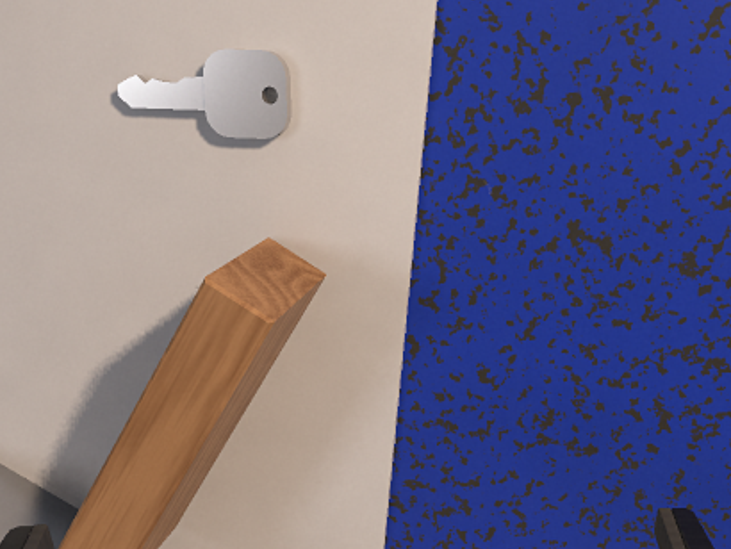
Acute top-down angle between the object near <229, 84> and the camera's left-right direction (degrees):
0
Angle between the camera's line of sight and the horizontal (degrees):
71
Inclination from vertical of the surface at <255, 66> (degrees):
90
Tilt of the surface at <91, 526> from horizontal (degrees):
0
